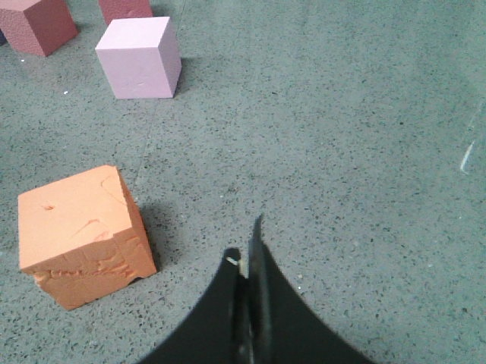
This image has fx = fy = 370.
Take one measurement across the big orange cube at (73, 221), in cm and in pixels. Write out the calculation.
Real size: about 8.1 cm
Endpoints: (59, 180), (99, 296)
Size in the image = sqrt((99 - 59)^2 + (296 - 180)^2) = 123 px
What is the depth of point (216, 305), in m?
0.081
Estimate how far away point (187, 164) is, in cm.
33.3
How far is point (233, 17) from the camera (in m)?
0.512
